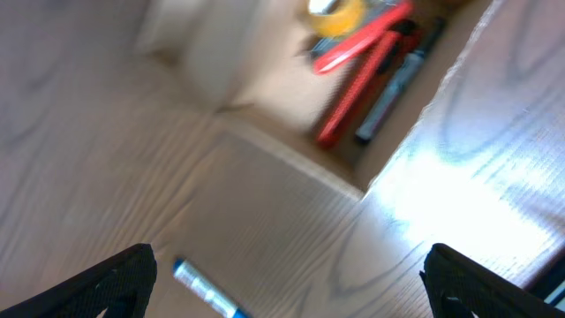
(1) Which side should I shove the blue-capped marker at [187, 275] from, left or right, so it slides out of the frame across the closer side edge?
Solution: right
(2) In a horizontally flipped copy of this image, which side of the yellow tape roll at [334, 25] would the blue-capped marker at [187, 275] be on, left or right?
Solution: right
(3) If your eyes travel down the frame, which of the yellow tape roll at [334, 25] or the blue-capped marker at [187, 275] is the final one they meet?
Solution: the blue-capped marker
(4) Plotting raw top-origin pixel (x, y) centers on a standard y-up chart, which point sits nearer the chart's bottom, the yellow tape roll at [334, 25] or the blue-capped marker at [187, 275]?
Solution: the yellow tape roll
